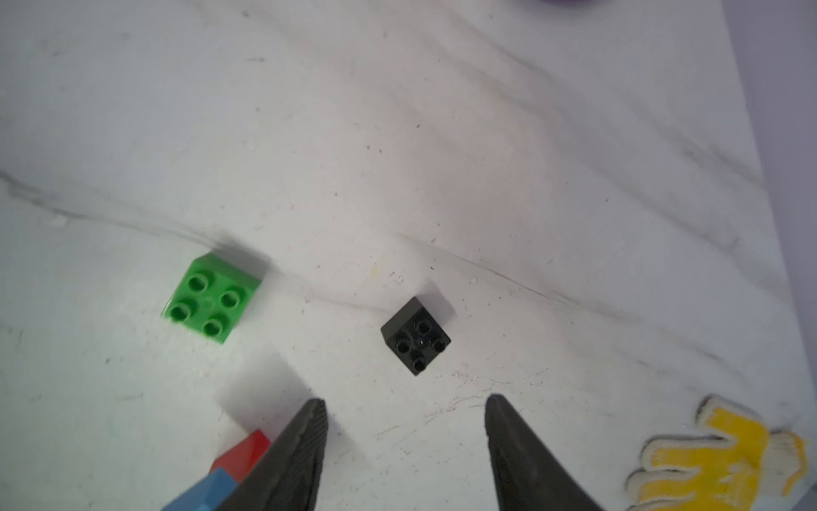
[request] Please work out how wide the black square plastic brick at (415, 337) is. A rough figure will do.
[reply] 4 centimeters or so.
